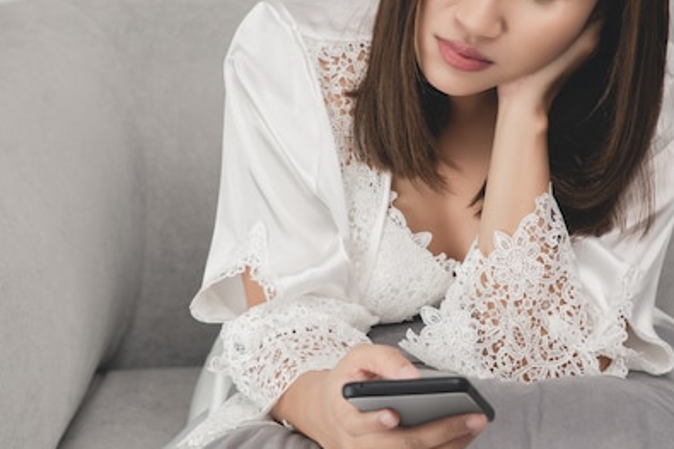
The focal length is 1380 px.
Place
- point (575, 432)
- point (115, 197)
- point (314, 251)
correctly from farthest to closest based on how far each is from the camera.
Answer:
point (115, 197)
point (314, 251)
point (575, 432)

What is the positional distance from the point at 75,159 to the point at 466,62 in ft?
2.16

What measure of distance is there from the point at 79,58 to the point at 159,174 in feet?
0.73

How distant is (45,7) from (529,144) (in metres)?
0.90

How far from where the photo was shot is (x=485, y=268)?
5.54 ft

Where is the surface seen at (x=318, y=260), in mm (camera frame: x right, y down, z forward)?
(-22, 43, 1651)

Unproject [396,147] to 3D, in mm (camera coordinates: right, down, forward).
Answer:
(73, -94, 1685)

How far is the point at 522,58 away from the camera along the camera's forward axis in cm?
160

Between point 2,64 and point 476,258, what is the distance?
764 millimetres

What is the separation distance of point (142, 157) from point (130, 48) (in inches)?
7.0

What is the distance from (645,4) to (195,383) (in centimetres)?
96

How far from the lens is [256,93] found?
1.70 m

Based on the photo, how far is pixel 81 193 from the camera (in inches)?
75.9

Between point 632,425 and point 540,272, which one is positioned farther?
point 540,272

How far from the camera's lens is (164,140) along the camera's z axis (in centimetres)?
221

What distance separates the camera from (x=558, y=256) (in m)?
1.71

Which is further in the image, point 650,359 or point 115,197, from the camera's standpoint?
point 115,197

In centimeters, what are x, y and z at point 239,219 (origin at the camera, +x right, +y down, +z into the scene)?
(-12, -1, 173)

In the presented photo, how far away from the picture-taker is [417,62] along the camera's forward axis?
1631 mm

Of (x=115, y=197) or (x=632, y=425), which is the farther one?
(x=115, y=197)

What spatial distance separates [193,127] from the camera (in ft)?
7.25

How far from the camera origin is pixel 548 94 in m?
1.72

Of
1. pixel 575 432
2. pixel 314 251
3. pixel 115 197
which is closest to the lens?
pixel 575 432
